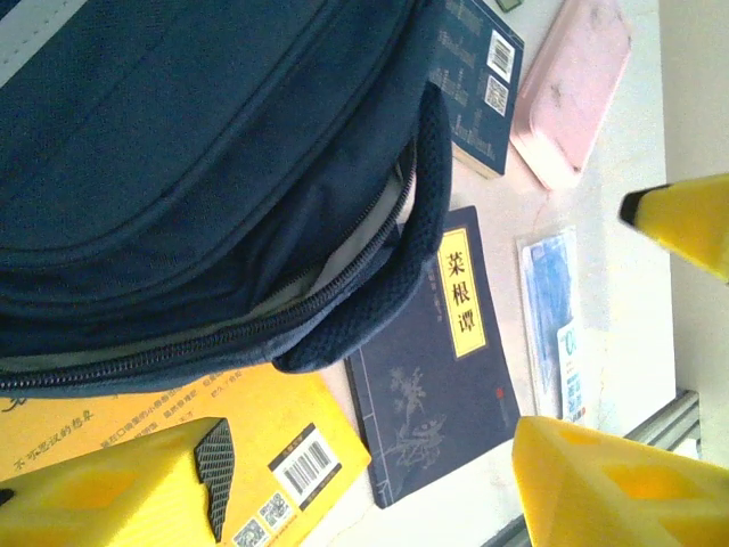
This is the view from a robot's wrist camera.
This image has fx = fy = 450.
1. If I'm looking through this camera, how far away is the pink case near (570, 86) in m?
0.387
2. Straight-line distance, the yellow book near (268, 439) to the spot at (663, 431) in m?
0.572
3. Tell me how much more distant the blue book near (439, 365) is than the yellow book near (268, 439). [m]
0.079
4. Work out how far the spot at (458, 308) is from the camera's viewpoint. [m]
0.332
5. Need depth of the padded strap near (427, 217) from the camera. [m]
0.195
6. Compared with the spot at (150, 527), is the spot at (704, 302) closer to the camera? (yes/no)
No
